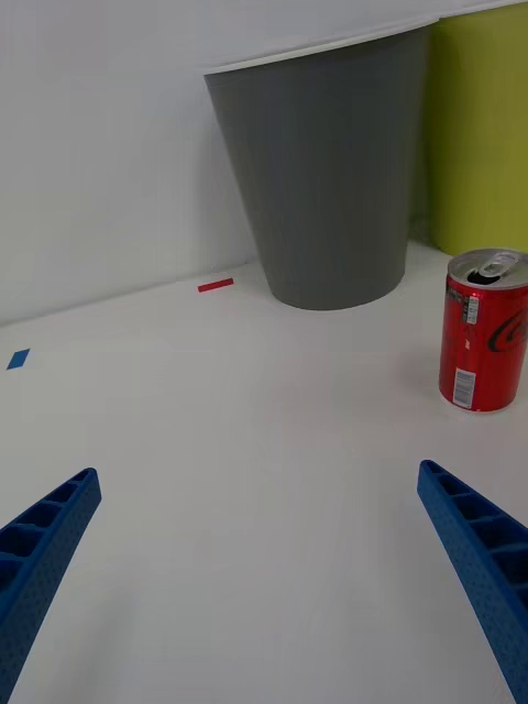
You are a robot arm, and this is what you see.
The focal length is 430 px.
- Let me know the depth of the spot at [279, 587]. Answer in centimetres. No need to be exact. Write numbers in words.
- twenty-three centimetres
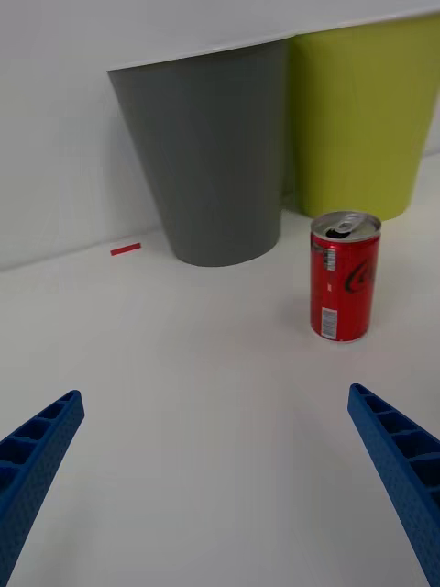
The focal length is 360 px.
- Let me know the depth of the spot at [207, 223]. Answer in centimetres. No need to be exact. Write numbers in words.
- forty-two centimetres
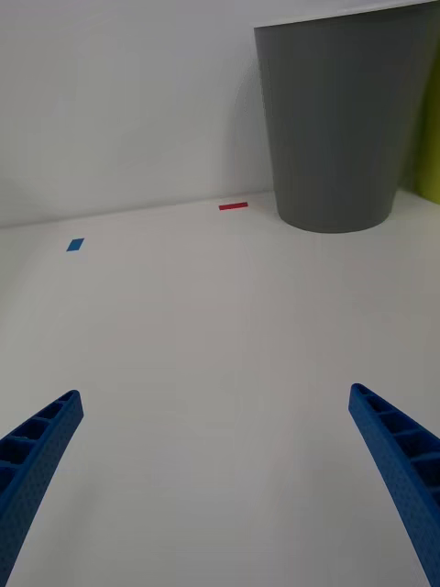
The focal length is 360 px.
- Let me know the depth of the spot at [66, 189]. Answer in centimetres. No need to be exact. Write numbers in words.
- fifty-nine centimetres
